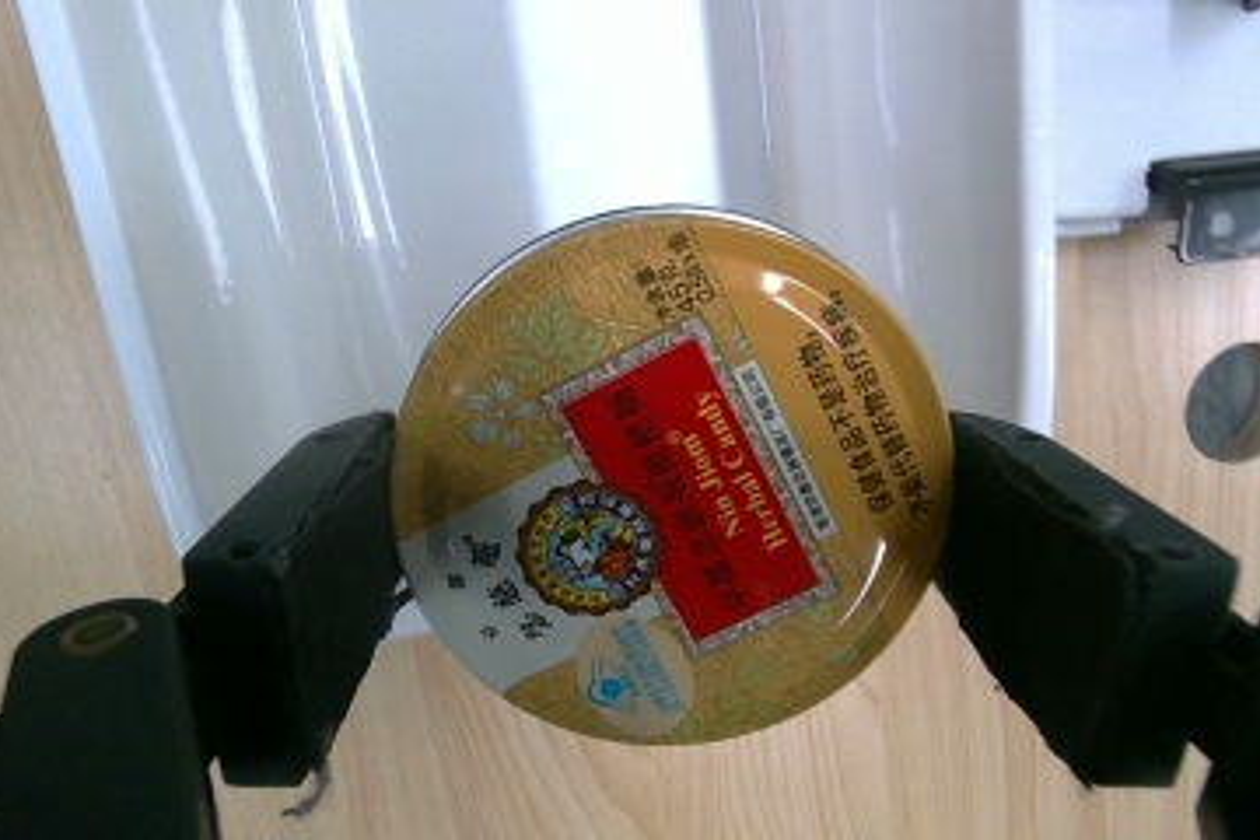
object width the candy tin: 6.5cm
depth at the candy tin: 8.6cm
